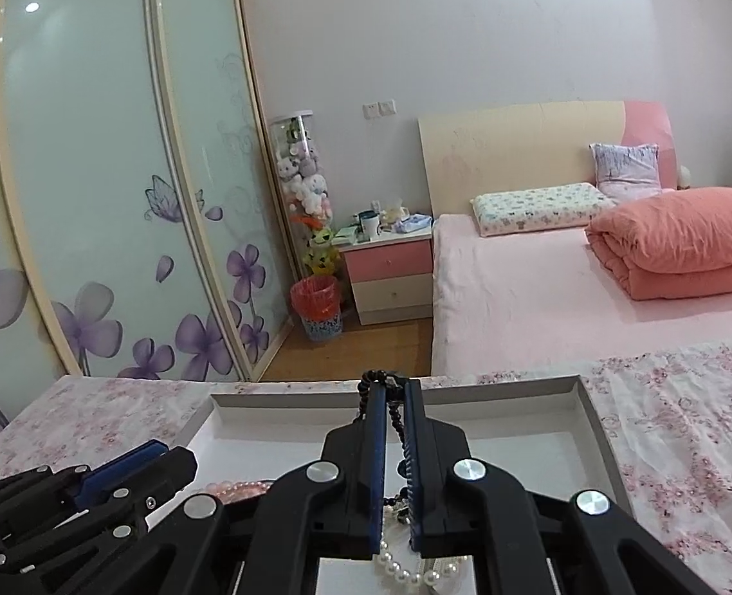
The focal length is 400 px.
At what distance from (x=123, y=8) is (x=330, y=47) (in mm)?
1200

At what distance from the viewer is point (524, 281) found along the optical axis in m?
1.211

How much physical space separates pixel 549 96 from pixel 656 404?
81.69 inches

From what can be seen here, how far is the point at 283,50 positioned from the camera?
1932 mm

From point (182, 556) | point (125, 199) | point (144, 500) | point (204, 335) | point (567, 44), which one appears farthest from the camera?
point (567, 44)

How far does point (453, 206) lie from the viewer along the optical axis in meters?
2.049

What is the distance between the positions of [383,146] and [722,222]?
5.602 feet

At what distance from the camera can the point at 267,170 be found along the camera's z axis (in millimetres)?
2169

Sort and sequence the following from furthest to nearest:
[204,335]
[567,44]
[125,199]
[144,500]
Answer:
[567,44]
[204,335]
[125,199]
[144,500]

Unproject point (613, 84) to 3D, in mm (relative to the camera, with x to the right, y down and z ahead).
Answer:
(1364, -1200, 1664)

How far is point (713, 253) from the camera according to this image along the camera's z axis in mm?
770

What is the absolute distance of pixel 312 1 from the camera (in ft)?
5.860

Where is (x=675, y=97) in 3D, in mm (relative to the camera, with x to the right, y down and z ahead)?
(1798, -1191, 1582)

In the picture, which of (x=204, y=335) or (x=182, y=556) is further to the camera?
(x=204, y=335)

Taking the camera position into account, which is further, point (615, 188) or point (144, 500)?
point (615, 188)

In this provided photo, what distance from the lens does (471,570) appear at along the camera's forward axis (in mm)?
179

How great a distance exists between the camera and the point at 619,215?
3.421 feet

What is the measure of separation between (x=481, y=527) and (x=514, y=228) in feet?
5.595

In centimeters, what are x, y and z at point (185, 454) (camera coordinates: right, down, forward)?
(-8.4, 7.2, 16.0)

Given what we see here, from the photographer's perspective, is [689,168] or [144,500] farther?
[689,168]

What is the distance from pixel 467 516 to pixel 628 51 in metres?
2.528

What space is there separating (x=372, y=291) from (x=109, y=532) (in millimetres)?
1947

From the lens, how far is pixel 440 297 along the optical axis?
1.269 meters
